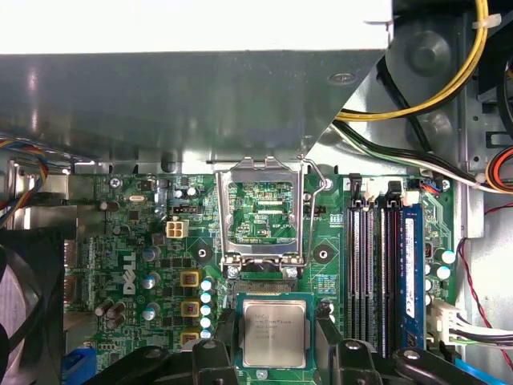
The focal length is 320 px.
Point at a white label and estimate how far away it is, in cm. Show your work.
Position in the image: (410, 224)
Edge pixels: (409, 218), (410, 316)
Size in pixels = sqrt((410 - 409)**2 + (316 - 218)**2) = 98 px
True size ~ 5.3 cm
Distance from the camera = focal length * true size / size in pixels = 320 * 5.3 / 98 = 17.3 cm
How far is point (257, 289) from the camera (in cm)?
19.4
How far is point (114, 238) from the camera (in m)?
0.20
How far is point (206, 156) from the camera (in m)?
0.19
